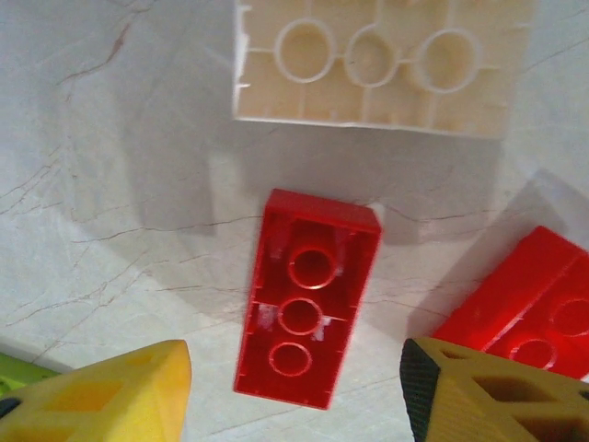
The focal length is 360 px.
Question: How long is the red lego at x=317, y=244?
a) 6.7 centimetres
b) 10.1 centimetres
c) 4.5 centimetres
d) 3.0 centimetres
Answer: a

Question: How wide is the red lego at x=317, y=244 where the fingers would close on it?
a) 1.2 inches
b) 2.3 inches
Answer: a

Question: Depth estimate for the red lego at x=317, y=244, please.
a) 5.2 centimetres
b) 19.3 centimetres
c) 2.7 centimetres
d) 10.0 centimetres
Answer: d

